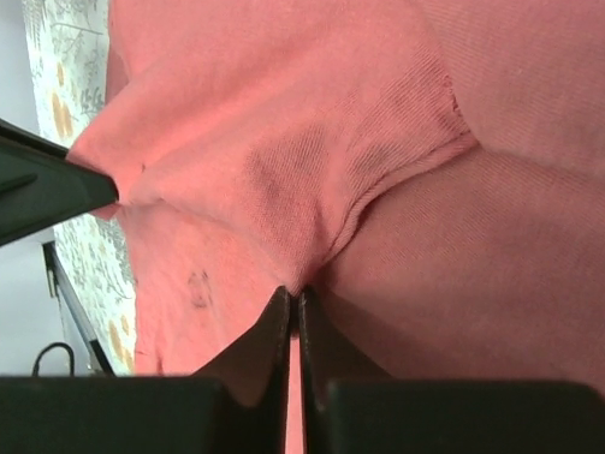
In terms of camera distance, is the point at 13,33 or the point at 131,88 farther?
the point at 13,33

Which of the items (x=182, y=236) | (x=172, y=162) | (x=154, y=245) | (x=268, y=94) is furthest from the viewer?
(x=154, y=245)

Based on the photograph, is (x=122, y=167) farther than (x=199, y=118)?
Yes

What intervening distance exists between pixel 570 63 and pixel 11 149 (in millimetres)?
212

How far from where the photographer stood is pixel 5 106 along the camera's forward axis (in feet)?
1.82

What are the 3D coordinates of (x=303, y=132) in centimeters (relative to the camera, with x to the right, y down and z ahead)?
(0.0, -2.4, 11.9)

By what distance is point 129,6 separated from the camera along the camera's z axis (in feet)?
0.70

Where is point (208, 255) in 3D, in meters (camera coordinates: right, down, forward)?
(-0.042, 0.013, 0.209)

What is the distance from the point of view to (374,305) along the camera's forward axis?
5.05 inches

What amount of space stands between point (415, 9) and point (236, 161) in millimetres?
60

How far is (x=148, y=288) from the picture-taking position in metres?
0.28

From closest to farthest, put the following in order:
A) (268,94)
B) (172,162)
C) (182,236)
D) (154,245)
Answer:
1. (268,94)
2. (172,162)
3. (182,236)
4. (154,245)

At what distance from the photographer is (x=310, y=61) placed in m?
0.12

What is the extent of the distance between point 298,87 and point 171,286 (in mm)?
163

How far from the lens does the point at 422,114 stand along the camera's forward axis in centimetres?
9.7

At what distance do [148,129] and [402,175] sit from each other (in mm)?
118

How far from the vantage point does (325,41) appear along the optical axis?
0.388 feet

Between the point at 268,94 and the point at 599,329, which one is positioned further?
the point at 268,94

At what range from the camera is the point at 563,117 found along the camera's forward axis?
7.8cm

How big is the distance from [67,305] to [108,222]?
1.138 ft

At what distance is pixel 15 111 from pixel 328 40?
1.890ft

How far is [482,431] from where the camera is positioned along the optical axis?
3.1 centimetres

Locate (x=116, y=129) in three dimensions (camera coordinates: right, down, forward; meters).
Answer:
(-0.077, -0.040, 0.194)
